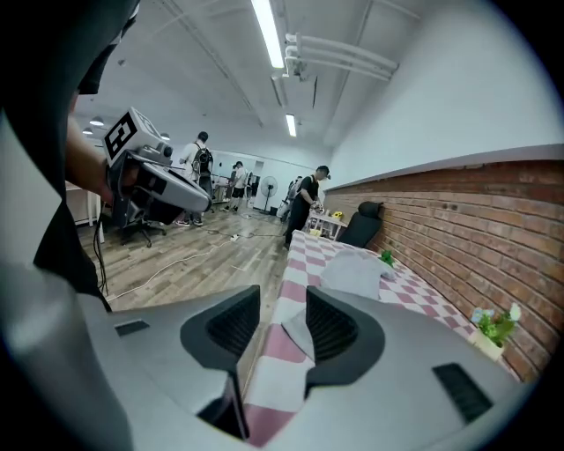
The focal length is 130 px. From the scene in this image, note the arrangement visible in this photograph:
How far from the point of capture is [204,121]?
3.976 m

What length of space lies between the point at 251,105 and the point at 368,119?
330.1 cm

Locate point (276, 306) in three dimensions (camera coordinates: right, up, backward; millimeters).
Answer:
(-13, -176, -249)

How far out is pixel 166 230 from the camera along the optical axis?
1.720 m

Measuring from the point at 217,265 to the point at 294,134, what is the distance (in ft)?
13.834

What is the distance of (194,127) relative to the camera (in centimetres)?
385.0

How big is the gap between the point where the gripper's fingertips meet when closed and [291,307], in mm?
199

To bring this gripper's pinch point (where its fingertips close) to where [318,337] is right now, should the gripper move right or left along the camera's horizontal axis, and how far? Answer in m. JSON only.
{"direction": "right", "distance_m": 0.034}

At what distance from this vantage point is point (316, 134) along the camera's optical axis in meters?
3.831

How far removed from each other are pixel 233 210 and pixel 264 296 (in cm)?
349.6

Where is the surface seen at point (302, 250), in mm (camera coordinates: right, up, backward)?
(91, -127, -585)

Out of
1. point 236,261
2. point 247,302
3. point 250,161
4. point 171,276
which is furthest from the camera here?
point 250,161

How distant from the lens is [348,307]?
66 millimetres

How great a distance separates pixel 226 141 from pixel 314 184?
419.8cm

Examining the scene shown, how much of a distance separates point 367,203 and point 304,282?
4.356ft

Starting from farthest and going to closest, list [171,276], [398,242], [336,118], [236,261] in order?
[336,118] > [236,261] > [171,276] > [398,242]

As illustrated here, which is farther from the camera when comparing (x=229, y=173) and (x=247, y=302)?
(x=229, y=173)

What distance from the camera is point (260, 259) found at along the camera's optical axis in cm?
186.0

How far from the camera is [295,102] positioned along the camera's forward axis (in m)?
2.372

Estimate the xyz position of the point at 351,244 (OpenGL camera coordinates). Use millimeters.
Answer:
(716, -231, -1286)

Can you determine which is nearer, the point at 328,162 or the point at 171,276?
the point at 171,276

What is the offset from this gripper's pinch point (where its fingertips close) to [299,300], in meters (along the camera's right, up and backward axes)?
(0.046, -0.129, -0.175)

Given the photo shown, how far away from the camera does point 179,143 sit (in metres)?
3.812

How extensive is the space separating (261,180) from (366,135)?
396.0 centimetres

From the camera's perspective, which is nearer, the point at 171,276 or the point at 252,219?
the point at 171,276

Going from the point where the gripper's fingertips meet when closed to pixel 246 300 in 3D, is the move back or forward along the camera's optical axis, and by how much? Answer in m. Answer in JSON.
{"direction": "back", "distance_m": 0.025}

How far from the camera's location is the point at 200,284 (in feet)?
3.485
